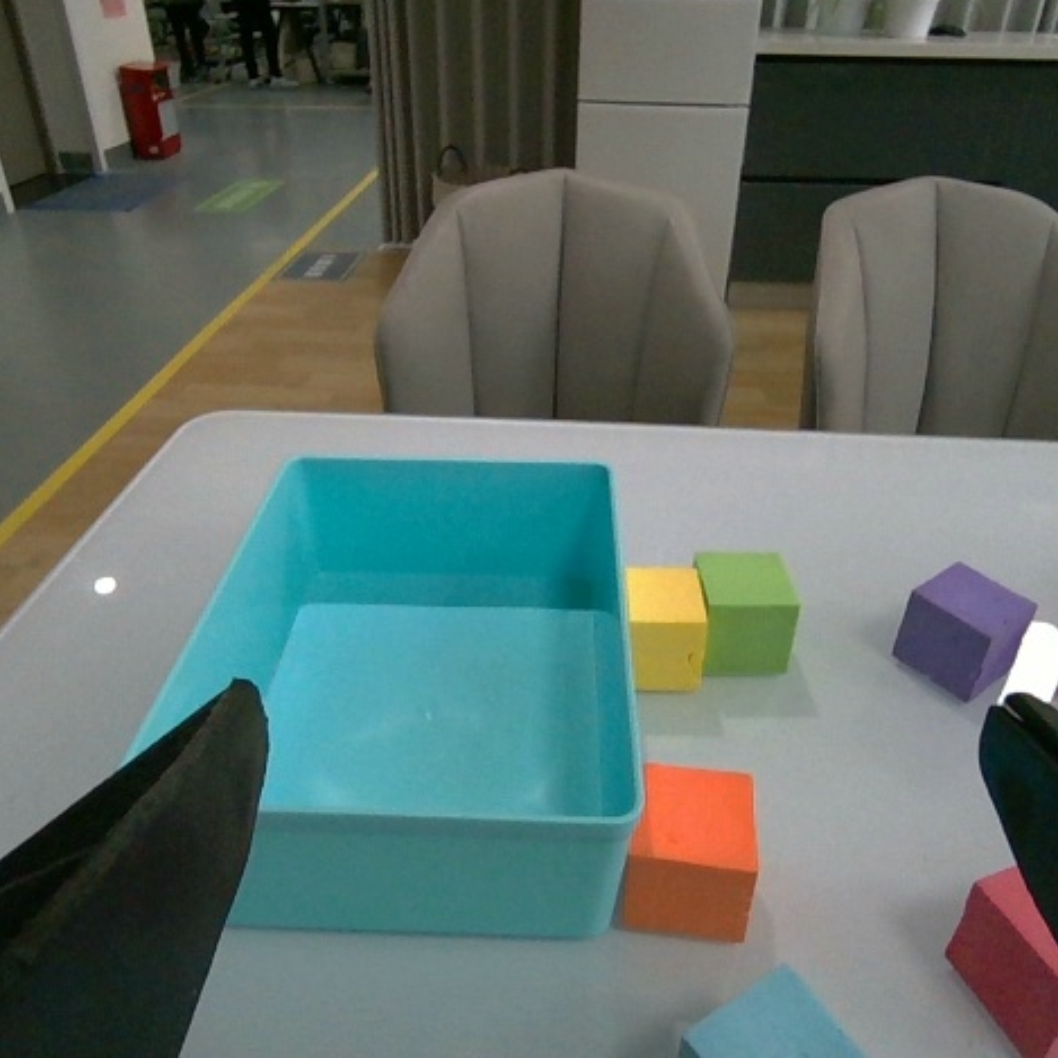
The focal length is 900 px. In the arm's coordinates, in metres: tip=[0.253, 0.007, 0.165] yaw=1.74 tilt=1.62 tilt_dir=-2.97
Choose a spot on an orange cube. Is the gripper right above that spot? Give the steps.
Orange cube: pixel (693, 847)
Spot straight below the gripper: below the image
Gap right in the image ≈ 0.072 m
Gap up in the image ≈ 0.224 m
Image right, in the arm's axes = (cos(yaw), sin(yaw)) = (cos(1.74), sin(1.74)) = (-0.168, 0.986)
Image up, in the arm's axes = (-sin(yaw), cos(yaw)) = (-0.986, -0.168)
Move = gap right × image right + gap up × image up = 0.072 × (-0.168, 0.986) + 0.224 × (-0.986, -0.168) = (-0.233, 0.033) m
Goal = tip + move = (0.253, 0.007) + (-0.233, 0.033) = (0.020, 0.040) m
Distance to move = √((-0.233)² + 0.033²) = 0.235 m
Lined up (within 0.02 m)? 0.235 ≥ 0.02, so no
